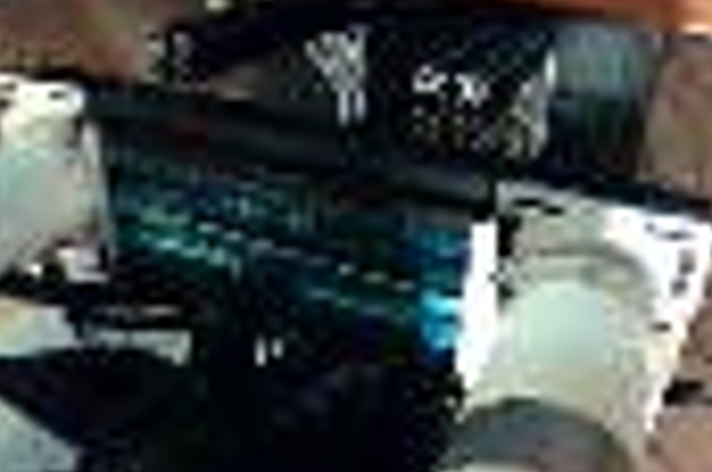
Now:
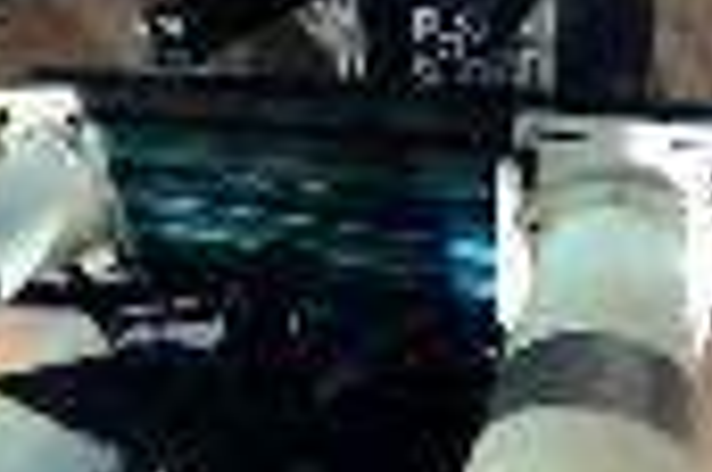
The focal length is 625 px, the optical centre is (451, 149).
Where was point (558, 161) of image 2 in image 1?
[536, 230]
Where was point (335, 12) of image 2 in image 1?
[341, 48]
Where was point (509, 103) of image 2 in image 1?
[495, 167]
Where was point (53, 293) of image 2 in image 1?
[30, 285]
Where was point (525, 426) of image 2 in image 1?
out of view
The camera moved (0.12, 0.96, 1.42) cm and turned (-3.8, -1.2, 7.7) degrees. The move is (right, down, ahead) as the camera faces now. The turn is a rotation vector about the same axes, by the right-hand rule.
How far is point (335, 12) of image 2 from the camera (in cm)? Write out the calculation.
Match in image 1: (341, 48)
Lens distortion: small
Corrected for the turn = (341, 48) rotated by (3.8, 1.2, -7.7) degrees = (338, 21)
Parallax in y = 21 - 12 = 9 px, too small to triangulate
Depth by eye: about 77.7 cm
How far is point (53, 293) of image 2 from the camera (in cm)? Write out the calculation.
Match in image 1: (30, 285)
Lens distortion: too large to triangulate
Depth by eye: about 49.2 cm
